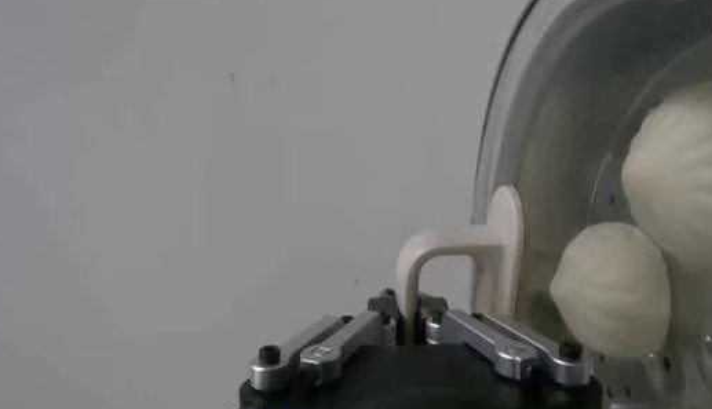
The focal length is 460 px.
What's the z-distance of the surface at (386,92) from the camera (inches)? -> Approximately 19.3 in
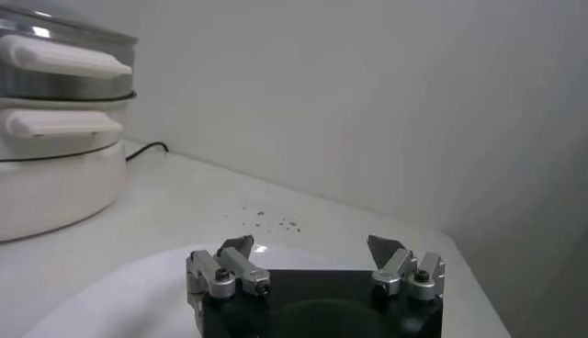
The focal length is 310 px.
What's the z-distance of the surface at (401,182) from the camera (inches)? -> Approximately 23.2 in
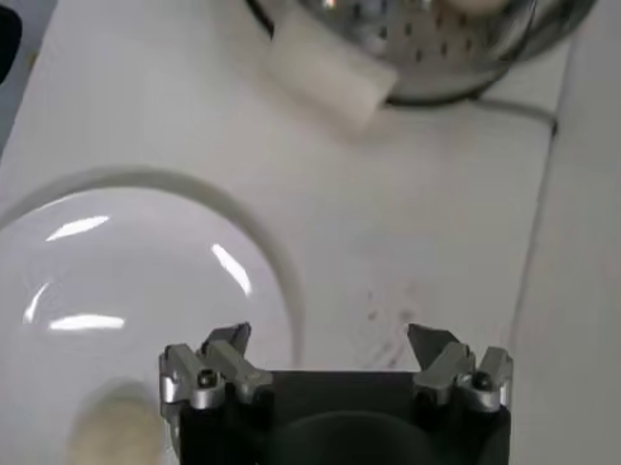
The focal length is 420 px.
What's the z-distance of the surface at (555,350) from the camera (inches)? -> Approximately 18.3 in
